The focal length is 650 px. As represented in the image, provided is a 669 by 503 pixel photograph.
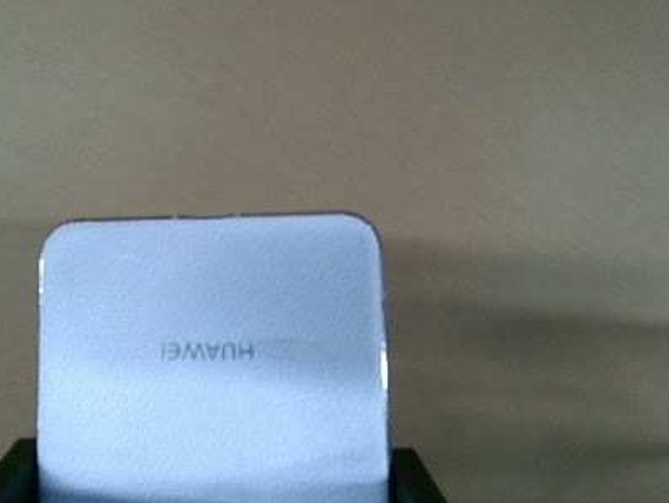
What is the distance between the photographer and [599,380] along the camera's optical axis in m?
0.221

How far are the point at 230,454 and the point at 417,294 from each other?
9.5 cm

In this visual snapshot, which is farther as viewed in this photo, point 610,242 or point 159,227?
point 610,242

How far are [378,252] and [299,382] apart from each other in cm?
3.2

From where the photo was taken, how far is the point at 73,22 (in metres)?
0.186

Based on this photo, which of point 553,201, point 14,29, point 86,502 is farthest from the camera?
point 553,201

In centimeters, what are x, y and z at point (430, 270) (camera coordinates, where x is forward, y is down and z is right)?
(20.9, 0.6, 3.0)

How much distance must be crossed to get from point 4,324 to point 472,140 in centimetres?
15.5

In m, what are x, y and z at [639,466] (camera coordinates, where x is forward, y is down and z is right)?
(0.226, 0.070, 0.099)

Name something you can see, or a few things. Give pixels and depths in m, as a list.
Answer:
- phone (213, 362): 0.133 m

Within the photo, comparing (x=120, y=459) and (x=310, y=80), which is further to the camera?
(x=310, y=80)

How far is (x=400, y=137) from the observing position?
20.4 cm

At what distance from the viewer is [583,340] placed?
219 mm

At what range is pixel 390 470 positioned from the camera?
0.454 feet

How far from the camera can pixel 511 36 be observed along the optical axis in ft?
0.677

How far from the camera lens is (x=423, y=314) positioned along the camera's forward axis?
0.689 ft

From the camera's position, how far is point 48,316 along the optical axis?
0.431 ft
